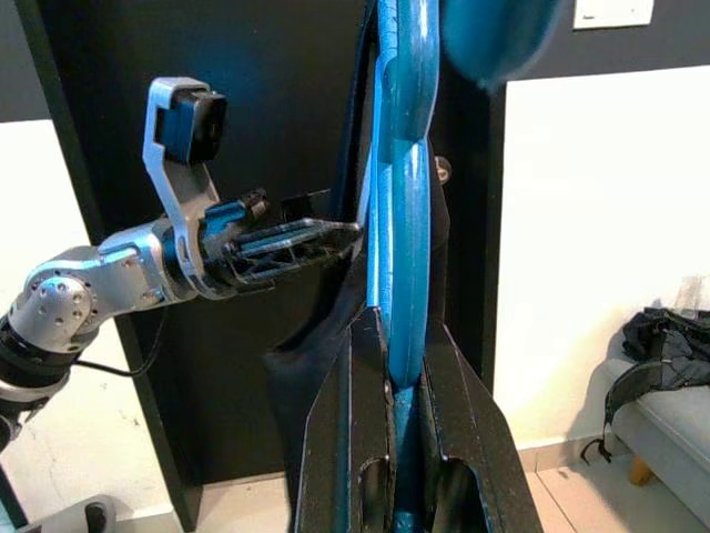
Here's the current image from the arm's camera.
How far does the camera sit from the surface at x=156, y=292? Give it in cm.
Somewhere near 31.4 centimetres.
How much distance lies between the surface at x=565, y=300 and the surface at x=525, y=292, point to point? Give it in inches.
About 4.0 inches, straight-line.
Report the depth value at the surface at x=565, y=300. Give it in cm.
It's 105.0 centimetres away.
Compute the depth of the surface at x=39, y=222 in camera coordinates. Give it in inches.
The camera is 32.2 inches from the surface at x=39, y=222.
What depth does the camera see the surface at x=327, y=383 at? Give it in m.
0.076 metres, roughly.
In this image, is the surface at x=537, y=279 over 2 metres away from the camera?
nope
